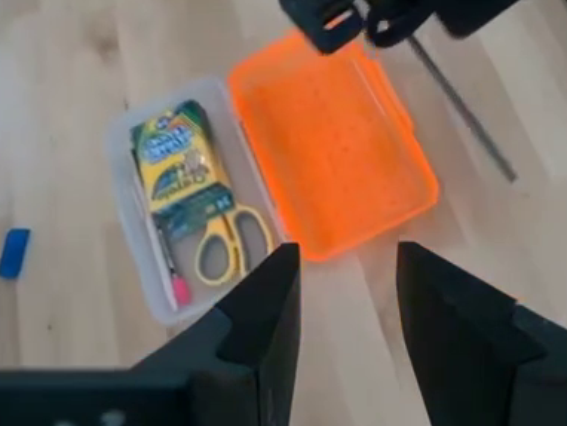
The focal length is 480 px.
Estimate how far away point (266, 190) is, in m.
0.453
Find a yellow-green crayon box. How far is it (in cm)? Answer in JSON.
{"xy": [171, 156], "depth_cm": 45.0}
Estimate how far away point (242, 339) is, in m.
0.063
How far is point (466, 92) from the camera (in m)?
0.474
